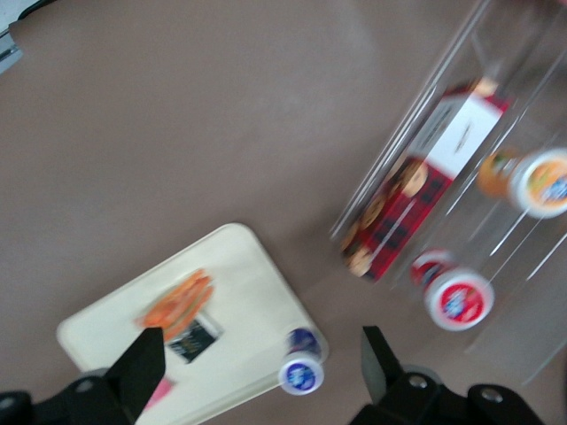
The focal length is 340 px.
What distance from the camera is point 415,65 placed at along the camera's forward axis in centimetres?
43.8

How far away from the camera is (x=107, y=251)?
0.530m

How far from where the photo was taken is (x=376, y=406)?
0.079 m

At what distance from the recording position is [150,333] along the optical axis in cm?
13.0

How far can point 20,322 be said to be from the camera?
22.51 inches

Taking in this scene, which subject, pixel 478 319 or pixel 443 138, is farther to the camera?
pixel 443 138

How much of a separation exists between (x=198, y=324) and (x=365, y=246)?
0.297m

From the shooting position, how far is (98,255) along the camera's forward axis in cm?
53.3

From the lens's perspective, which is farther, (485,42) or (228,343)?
(228,343)

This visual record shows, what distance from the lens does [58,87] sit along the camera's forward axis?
48.1 cm

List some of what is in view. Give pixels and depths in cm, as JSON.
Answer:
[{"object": "tray", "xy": [257, 292], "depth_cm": 52.3}]

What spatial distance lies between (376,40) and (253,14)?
0.530 feet

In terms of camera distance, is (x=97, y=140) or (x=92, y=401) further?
(x=97, y=140)

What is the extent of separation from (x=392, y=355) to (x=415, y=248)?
0.401 metres

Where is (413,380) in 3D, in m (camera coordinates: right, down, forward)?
(0.035, 0.047, 0.095)

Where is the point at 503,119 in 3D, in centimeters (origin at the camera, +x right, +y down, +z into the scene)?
(28.3, -12.3, 44.2)

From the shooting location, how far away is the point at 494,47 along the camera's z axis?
16.77 inches

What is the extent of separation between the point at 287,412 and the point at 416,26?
610 millimetres
